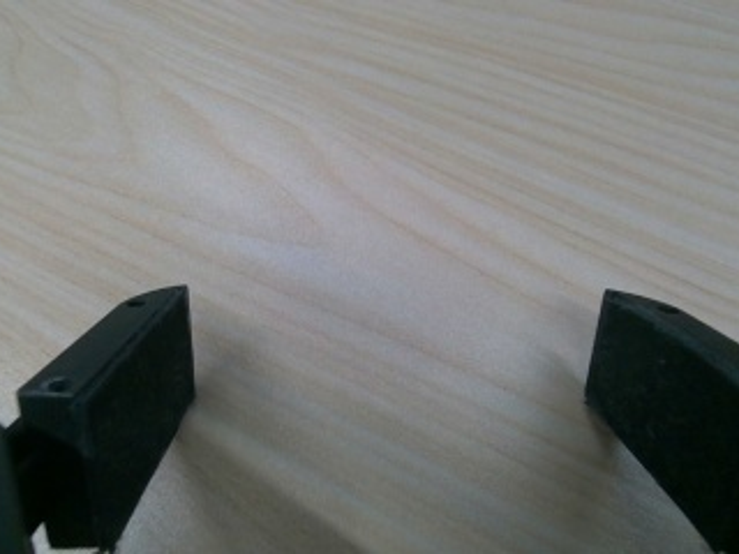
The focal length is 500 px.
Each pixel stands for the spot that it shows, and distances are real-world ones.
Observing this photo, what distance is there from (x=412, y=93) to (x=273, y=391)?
93 mm

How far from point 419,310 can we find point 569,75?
0.091m

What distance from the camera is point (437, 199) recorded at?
0.412 ft

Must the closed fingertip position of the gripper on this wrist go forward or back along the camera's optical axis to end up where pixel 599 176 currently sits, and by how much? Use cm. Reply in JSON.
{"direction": "forward", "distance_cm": 1.9}

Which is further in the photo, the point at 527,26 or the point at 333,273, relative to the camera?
the point at 527,26

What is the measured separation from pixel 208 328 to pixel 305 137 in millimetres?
59

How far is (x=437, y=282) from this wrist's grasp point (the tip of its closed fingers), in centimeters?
1.4

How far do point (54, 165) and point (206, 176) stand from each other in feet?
0.134

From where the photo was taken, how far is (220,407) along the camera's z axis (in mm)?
98

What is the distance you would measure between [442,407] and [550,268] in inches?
1.67

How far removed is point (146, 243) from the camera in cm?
11.6

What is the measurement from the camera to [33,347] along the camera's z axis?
0.102 metres

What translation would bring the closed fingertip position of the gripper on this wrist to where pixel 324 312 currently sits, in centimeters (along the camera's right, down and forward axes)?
(-1.2, 0.1, -0.3)

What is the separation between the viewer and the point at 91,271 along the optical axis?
11.2 cm

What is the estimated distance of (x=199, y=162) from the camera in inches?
5.06

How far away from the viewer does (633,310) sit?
0.079 metres

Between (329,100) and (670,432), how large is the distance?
0.113 m

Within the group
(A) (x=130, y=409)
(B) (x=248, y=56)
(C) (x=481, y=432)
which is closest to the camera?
(A) (x=130, y=409)

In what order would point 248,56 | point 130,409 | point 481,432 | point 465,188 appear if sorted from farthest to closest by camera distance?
point 248,56, point 465,188, point 481,432, point 130,409

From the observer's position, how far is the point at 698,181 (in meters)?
0.132

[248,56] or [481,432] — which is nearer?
[481,432]

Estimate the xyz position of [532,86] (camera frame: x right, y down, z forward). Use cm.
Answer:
(4.7, -5.5, 14.7)

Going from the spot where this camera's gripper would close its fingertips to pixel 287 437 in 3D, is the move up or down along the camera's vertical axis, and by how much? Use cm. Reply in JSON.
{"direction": "down", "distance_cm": 2.5}

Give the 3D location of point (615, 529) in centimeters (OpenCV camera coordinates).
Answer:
(4.4, 4.5, 9.2)

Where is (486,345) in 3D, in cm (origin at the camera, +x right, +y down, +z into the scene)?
(2.5, 1.4, 10.8)

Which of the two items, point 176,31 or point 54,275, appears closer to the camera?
point 54,275

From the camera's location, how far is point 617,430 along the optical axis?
9.2 centimetres
